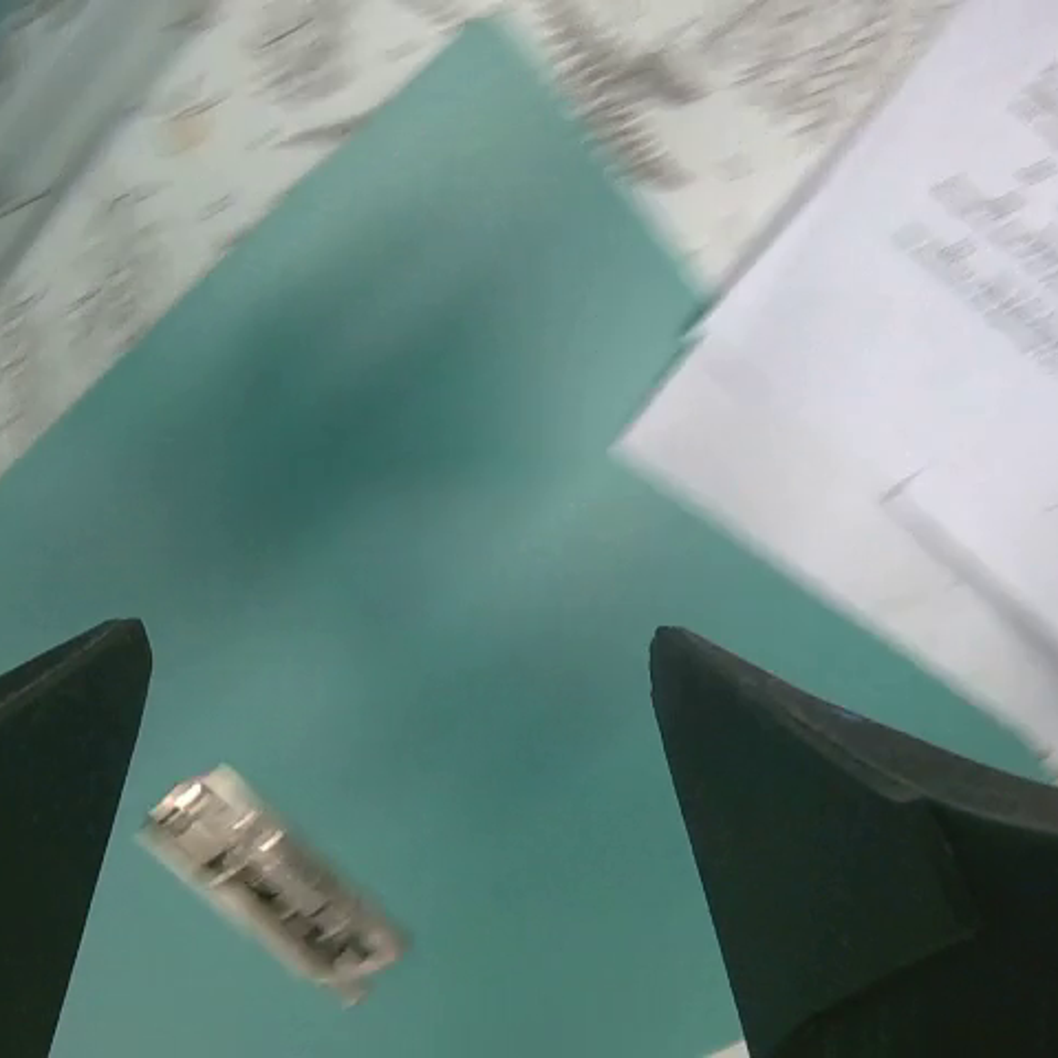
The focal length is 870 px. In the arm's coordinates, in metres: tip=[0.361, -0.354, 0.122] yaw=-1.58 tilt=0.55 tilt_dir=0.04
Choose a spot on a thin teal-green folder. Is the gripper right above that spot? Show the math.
Thin teal-green folder: pixel (344, 486)
Going straight down, the gripper lands at: (410, 488)
Gap right in the picture ~ -0.019 m
Gap up in the picture ~ 0.000 m
Picture right, in the arm's axes = (cos(yaw), sin(yaw)) = (cos(-1.58), sin(-1.58)) = (-0.009, -1.000)
Picture up, in the arm's axes = (-sin(yaw), cos(yaw)) = (1.000, -0.009)
Move = gap right * picture right + gap up * picture up = -0.019 * (-0.009, -1.000) + 0.000 * (1.000, -0.009) = (0.000, 0.019) m
Target = tip + move = (0.361, -0.354) + (0.000, 0.019) = (0.361, -0.335) m
Length of the move = sqrt(0.000**2 + 0.019**2) = 0.019 m
Lined up (within 0.02 m)? 0.019 < 0.02, so yes
